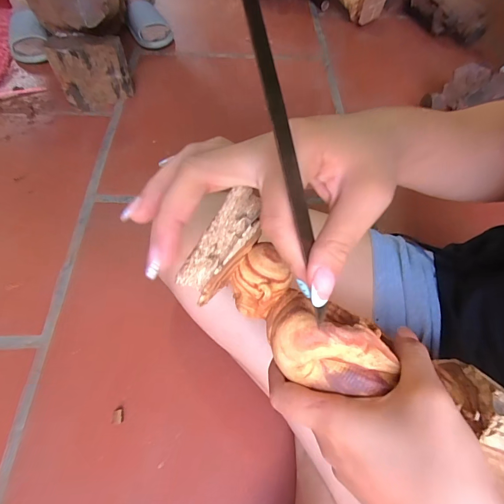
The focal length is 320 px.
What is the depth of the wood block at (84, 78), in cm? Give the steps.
Endpoints: (53, 71), (130, 71)
Actual span ≈ 16.5 cm
Apparent span = 130 - 53 = 77 px
Depth = focal length * actual span / apparent span = 320 * 16.5 / 77 = 68.6 cm
